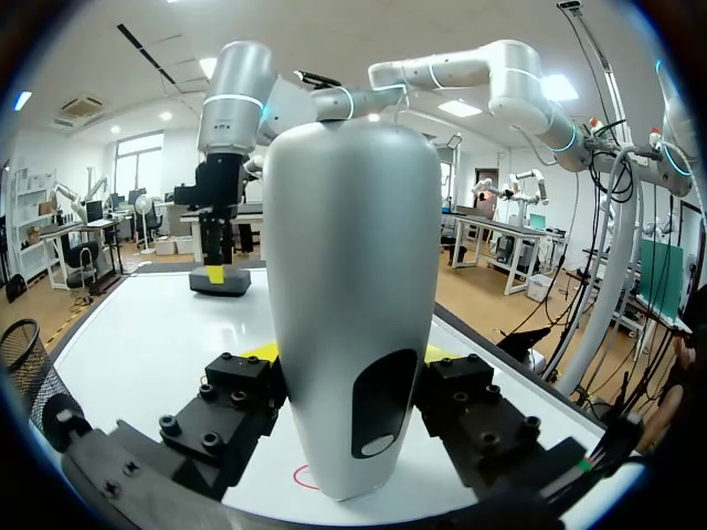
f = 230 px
Measure the straight-line distance from the surface at x=166, y=250 to the surface at x=520, y=140.

~7.2 meters

Measure the straight-line distance from the surface at x=168, y=201 to the surface at x=187, y=230.

~1.1 meters

Measure the straight-line distance from the surface at x=502, y=316 to the surface at x=520, y=294.

~0.8 meters

The surface at x=520, y=294 further away than the surface at x=168, y=201?

no

In terms of distance from the camera, does the surface at x=187, y=230 exceed the surface at x=361, y=76?

yes

is the surface at x=520, y=140 more distant from the lens than the surface at x=166, y=250

yes

